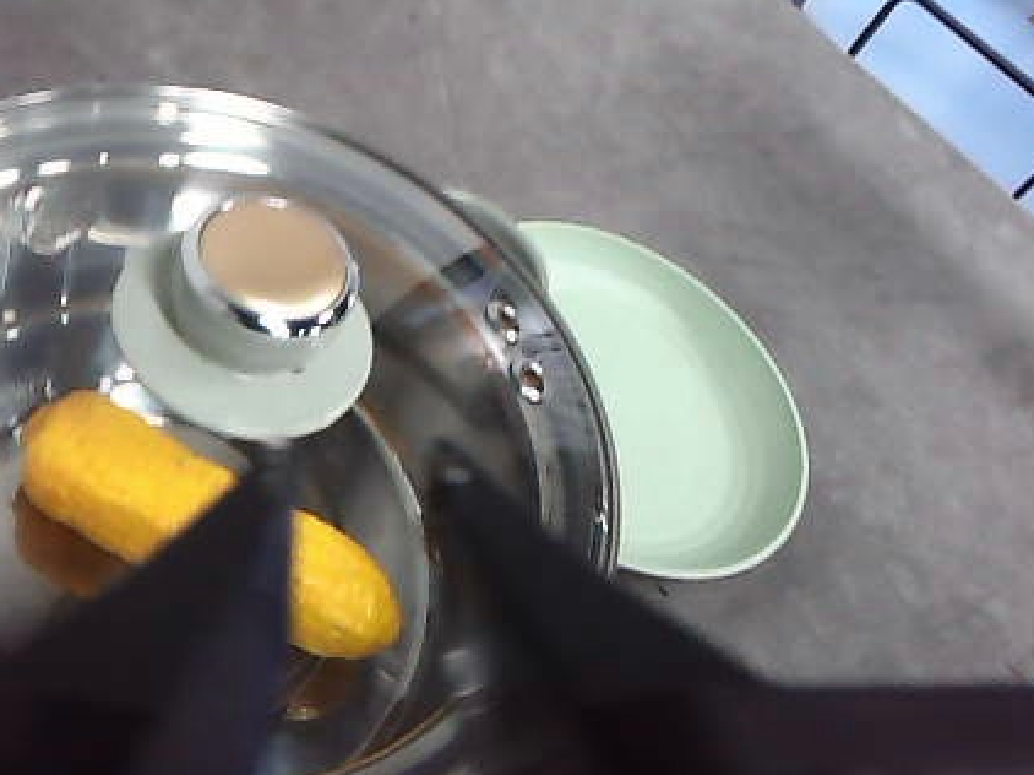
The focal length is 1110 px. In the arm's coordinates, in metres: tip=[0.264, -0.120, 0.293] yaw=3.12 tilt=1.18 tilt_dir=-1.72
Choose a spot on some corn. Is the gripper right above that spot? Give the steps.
Corn: at (113, 472)
Spot straight below the gripper: below the image
Offset right in the image ≈ -0.023 m
Offset up in the image ≈ 0.127 m
Image right, in the arm's axes = (cos(yaw), sin(yaw)) = (cos(3.12), sin(3.12)) = (-1.000, 0.022)
Image up, in the arm's axes = (-sin(yaw), cos(yaw)) = (-0.022, -1.000)
Move = offset right × image right + offset up × image up = -0.023 × (-1.000, 0.022) + 0.127 × (-0.022, -1.000) = (0.020, -0.128) m
Goal = tip + move = (0.264, -0.120) + (0.020, -0.128) = (0.284, -0.248) m
Length of the move = √(0.020² + (-0.128)²) = 0.130 m
Lined up (within 0.02 m)? 0.130 ≥ 0.02, so no
